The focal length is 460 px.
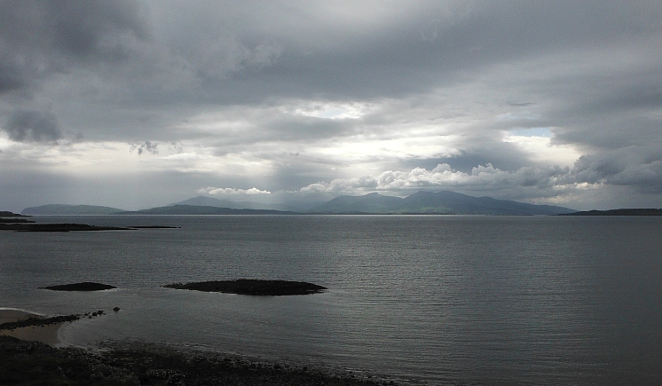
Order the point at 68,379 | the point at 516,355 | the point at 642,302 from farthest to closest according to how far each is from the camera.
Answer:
the point at 642,302 → the point at 516,355 → the point at 68,379

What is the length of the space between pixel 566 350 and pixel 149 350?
89.2 feet

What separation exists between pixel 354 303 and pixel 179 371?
78.8 ft

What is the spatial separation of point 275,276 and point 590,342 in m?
42.1

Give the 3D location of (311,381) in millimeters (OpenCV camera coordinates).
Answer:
(-1043, 9820, 23671)

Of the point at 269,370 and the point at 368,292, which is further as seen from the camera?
the point at 368,292

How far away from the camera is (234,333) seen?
34.1m

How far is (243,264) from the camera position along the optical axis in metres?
78.9

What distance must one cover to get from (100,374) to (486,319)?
99.1ft

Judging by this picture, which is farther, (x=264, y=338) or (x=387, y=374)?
(x=264, y=338)

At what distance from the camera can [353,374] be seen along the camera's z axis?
83.3 ft

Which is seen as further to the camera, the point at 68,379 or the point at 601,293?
the point at 601,293

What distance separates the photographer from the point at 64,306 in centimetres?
4282

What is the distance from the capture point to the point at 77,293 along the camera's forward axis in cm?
4994

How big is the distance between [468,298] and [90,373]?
3749 centimetres

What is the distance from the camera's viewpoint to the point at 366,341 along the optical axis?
32.1m

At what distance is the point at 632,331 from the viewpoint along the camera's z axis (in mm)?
35708

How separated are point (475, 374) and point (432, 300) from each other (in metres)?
21.9

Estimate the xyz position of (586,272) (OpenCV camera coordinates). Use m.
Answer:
(38.68, 12.17, 69.48)

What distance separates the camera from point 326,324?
37.0 m

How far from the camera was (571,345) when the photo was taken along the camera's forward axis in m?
31.6

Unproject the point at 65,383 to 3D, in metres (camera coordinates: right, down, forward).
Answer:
(-11.35, 8.16, 19.27)

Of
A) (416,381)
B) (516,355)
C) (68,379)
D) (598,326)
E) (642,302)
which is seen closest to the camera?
(68,379)
